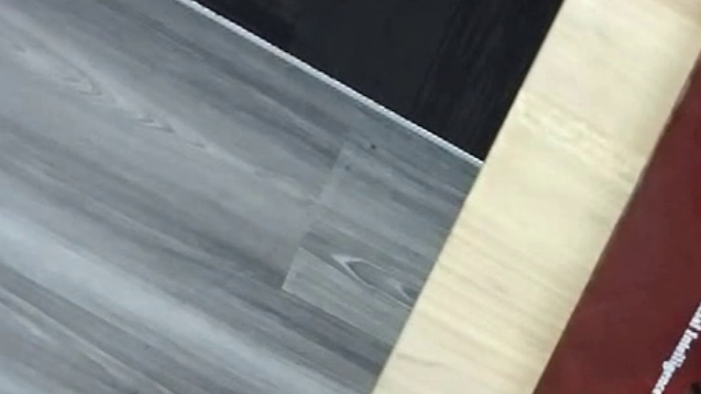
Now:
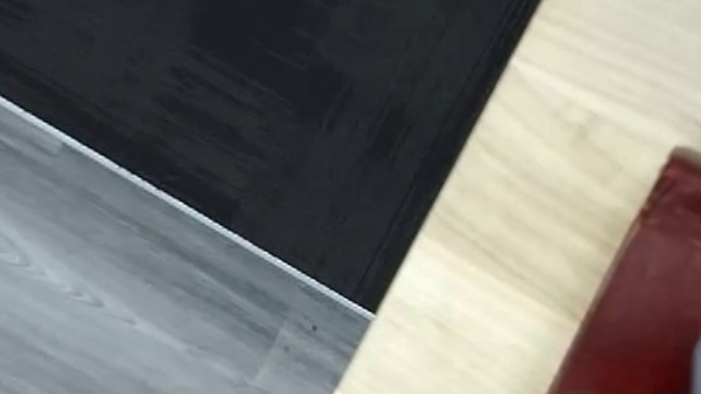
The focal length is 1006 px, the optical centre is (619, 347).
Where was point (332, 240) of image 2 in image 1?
[387, 60]
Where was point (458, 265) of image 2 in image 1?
out of view
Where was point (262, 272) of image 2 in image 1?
[321, 94]
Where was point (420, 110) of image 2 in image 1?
out of view
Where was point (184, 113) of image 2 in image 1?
out of view
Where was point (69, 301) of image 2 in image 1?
[141, 127]
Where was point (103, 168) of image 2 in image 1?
out of view
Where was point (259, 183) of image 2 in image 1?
[314, 5]
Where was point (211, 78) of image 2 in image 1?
out of view
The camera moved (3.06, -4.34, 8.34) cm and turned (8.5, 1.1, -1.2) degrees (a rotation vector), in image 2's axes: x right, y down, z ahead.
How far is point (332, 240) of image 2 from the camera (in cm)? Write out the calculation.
Same point in image 1: (387, 60)
Lens distortion: small
Corrected for the turn = (387, 60) rotated by (-8.5, -1.1, 1.2) degrees = (378, 210)
Shift in x = 378 - 332 = 46 px
Pixels from centre = 378 - 619 = -241 px
Depth = (focal length × move right - pixels from centre × move ahead) / shift = (1006 × 3.06 - (-241) × 8.34) / 46 = (3078.36 - (-2009.94)) / 46 = 5088.3 / 46 = 110.6 cm
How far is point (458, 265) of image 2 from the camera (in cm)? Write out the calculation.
Same point in image 1: out of view, so can't triangulate
Depth by eye ≈ 22.8 cm
